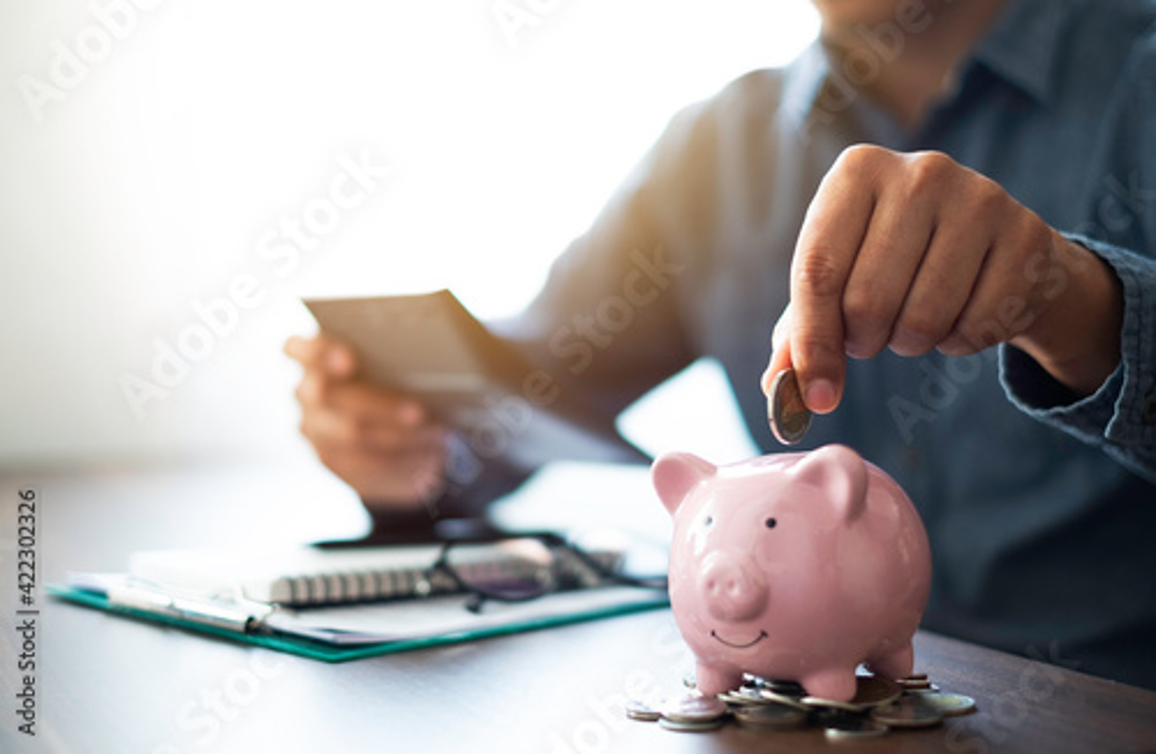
Q1. How much jaw opening does the pink piggy bank at (794, 567) require in centimeters?
A1. 8.9

Q2. Could you tell me how far apart the eyeglasses at (528, 570) and the pile of coins at (808, 711) really are in centimeters?
A2. 23.6

Q3. Work out how long the pile of coins at (808, 711) is. [centimeters]
A3. 11.6

Q4. What's the camera depth reading for the eyeglasses at (528, 570) in centimeters?
A4. 75.4

